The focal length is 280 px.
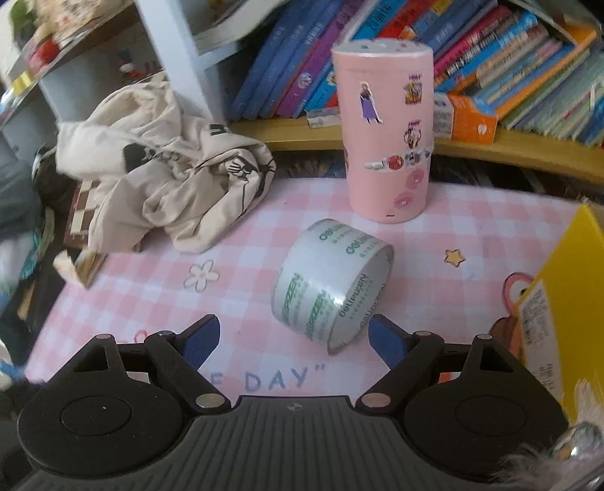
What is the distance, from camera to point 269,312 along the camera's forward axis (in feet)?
0.765

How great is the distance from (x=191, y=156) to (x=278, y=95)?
155mm

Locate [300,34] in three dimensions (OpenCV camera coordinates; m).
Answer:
(0.010, -0.266, 0.271)

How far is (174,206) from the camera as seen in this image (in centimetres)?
28.5

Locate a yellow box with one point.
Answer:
(566, 302)

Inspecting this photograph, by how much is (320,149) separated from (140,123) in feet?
0.730

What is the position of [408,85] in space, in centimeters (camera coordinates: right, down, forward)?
(8.2, -11.6, 16.1)

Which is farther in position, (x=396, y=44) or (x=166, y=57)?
(x=166, y=57)

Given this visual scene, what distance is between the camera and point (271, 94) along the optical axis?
34.9 cm

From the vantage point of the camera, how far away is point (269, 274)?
0.848 feet

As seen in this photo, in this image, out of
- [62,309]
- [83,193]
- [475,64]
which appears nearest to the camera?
[475,64]

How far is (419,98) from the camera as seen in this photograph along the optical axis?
169mm

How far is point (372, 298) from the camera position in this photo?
205 mm

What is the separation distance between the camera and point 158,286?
0.912 feet

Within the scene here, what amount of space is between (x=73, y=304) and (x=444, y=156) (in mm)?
512

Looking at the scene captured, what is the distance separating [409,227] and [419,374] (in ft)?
0.711

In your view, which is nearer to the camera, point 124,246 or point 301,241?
point 301,241

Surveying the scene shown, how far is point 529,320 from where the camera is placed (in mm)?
152
